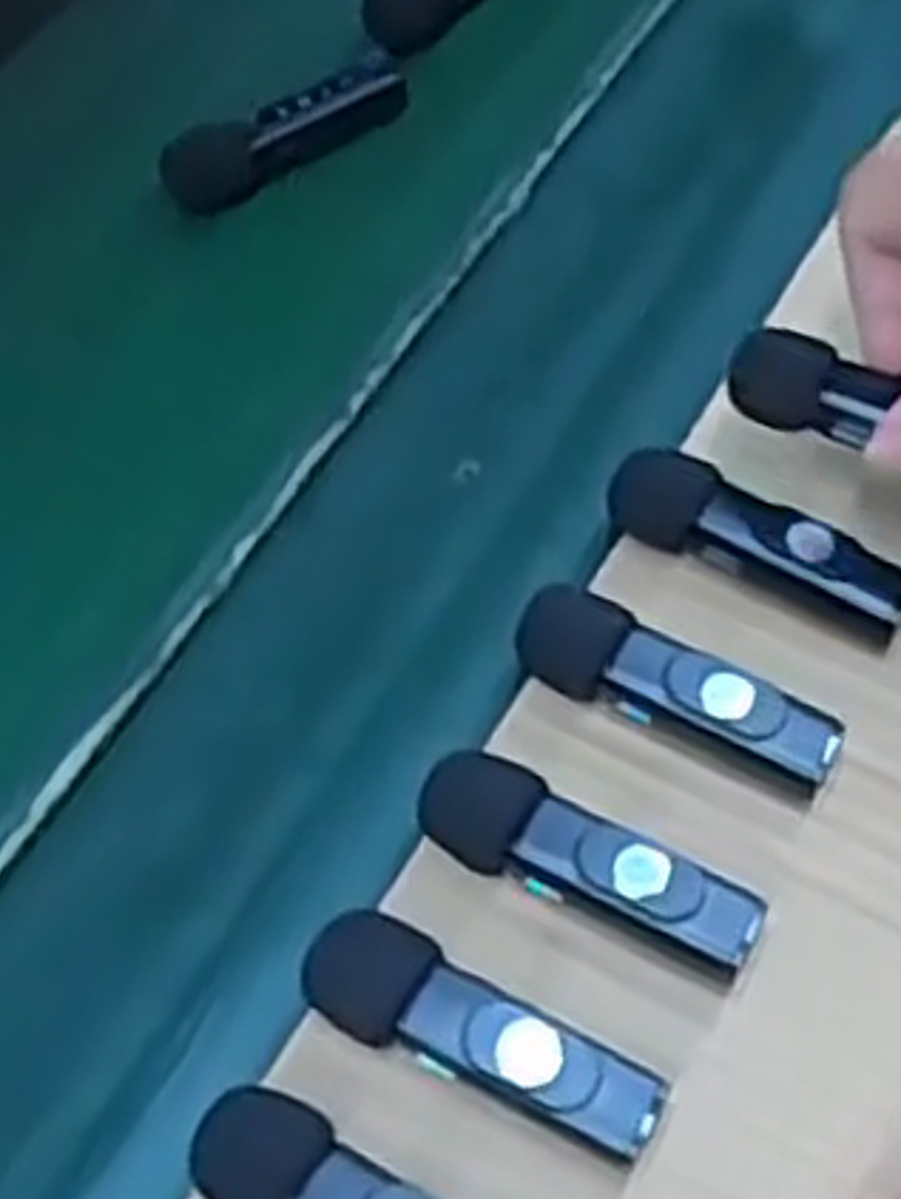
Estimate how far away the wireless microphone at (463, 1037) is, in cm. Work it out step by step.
Edges: (311, 943), (654, 1133)
Physical span across the view ≈ 6.7 cm
Span in the image = sqrt((654 - 311)^2 + (1133 - 943)^2) = 392 px
Focal length ≈ 1830 px
Distance = focal length * physical span / span in the image = 1830 * 6.7 / 392 = 31.3 cm
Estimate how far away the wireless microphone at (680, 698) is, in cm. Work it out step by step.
Edges: (521, 616), (832, 771)
Physical span across the view ≈ 6.6 cm
Span in the image = sqrt((832 - 521)^2 + (771 - 616)^2) = 347 px
Distance = focal length * physical span / span in the image = 1830 * 6.6 / 347 = 34.8 cm
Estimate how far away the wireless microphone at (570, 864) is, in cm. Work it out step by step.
Edges: (424, 780), (755, 945)
Physical span across the view ≈ 6.6 cm
Span in the image = sqrt((755 - 424)^2 + (945 - 780)^2) = 370 px
Distance = focal length * physical span / span in the image = 1830 * 6.6 / 370 = 32.6 cm
